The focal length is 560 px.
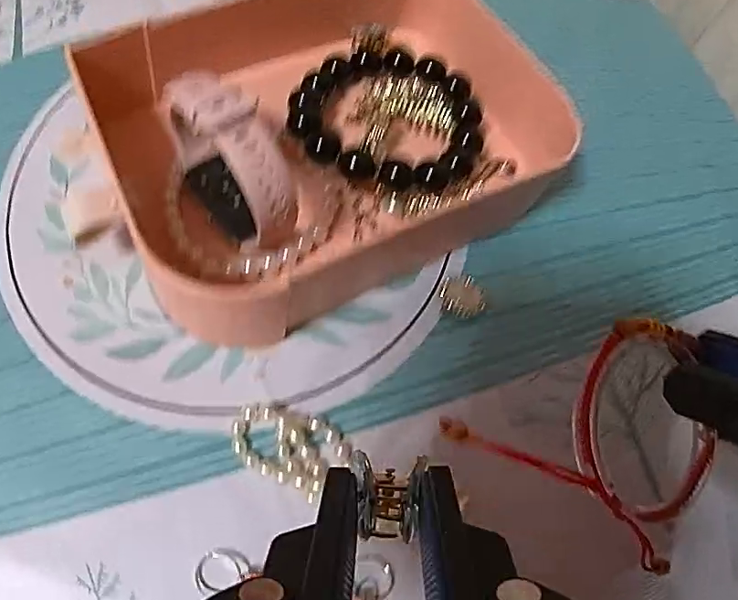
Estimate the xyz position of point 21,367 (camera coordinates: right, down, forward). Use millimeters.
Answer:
(-129, 22, 179)

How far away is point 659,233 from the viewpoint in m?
0.255

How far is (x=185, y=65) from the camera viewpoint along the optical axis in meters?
0.222

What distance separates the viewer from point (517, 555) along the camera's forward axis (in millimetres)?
184

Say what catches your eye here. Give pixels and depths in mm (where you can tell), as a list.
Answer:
- pale watch (236,155): 164 mm
- black bead bracelet (386,114)
- small gold clip (386,503): 122 mm
- pearl necklace (290,448)
- round plate (53,311): 189 mm
- red string bracelet (601,421)

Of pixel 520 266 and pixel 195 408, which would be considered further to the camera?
pixel 520 266

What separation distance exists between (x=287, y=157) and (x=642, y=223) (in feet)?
0.568

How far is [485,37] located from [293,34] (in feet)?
0.289

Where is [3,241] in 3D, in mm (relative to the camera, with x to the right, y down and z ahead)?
(-150, -27, 195)

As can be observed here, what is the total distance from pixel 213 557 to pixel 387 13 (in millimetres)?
252

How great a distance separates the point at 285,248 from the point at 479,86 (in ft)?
0.422

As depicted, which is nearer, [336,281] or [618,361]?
[336,281]

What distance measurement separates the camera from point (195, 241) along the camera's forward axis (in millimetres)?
204

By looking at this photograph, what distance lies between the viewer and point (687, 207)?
0.268m

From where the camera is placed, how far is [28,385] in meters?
0.177

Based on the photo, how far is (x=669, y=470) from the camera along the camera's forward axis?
207 millimetres

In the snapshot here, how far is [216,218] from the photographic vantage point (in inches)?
7.91

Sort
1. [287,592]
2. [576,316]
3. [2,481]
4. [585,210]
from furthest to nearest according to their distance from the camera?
[585,210] > [576,316] > [2,481] > [287,592]
